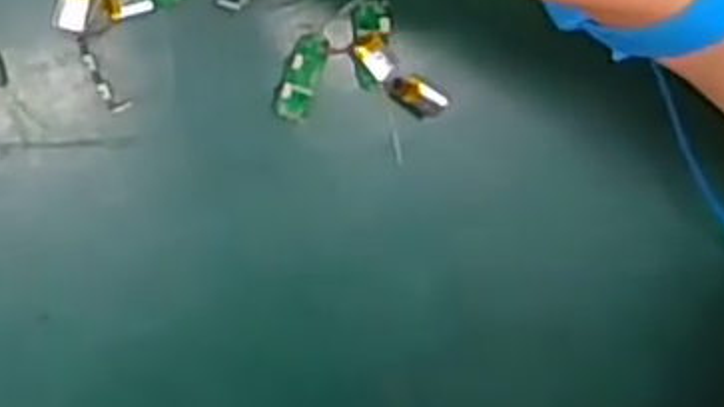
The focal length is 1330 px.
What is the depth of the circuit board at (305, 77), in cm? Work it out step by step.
Opposite edges: (318, 32), (286, 120)
Physical size ≈ 3.1 cm
Size in pixels = √((318 - 286)² + (120 - 32)²) = 94 px
Distance from the camera = focal length · physical size / size in pixels = 1330 · 3.1 / 94 = 43.9 cm
